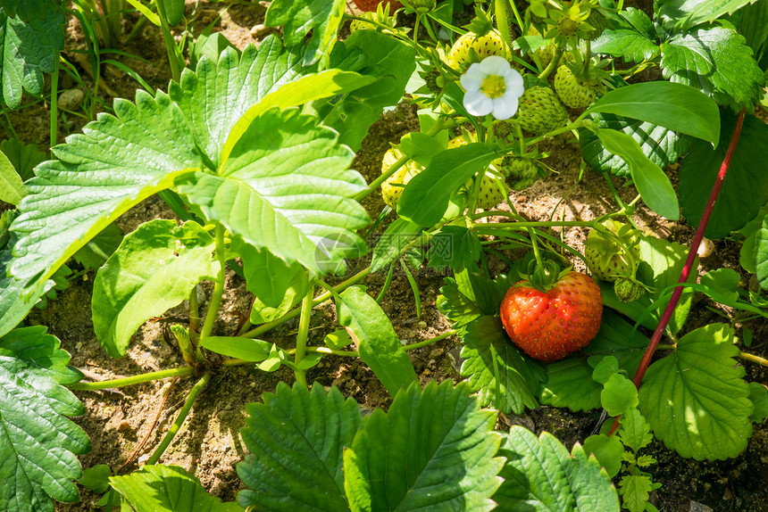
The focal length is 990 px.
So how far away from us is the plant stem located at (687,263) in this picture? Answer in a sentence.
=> The picture puts the plant stem located at (687,263) at a depth of 353 mm.
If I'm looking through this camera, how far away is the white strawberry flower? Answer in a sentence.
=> From the viewpoint of this photo, the white strawberry flower is 317 mm away.
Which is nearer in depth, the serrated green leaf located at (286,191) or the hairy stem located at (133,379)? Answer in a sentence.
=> The nearer to the camera, of the serrated green leaf located at (286,191) and the hairy stem located at (133,379), is the serrated green leaf.
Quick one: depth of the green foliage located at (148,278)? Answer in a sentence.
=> The green foliage located at (148,278) lies at roughly 321 mm from the camera.
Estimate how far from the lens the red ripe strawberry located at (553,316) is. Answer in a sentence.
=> In camera coordinates, the red ripe strawberry located at (553,316) has a depth of 338 mm.
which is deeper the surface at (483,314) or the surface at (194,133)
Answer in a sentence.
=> Between the surface at (483,314) and the surface at (194,133), the more distant from the lens is the surface at (483,314).
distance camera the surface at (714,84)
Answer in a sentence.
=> The surface at (714,84) is at a depth of 336 mm.
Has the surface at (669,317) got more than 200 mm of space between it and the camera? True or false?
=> true
